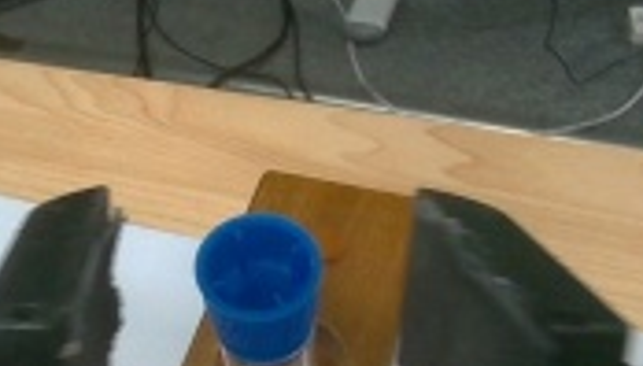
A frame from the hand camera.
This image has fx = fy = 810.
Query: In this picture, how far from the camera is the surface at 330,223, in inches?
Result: 6.4 inches
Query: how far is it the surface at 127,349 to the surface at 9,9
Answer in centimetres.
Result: 142.2 centimetres
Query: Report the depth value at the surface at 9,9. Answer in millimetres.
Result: 1494 millimetres
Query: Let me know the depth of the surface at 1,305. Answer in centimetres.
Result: 7.0 centimetres
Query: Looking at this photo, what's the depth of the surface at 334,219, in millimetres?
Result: 164 millimetres
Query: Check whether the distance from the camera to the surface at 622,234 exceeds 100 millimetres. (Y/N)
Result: Y
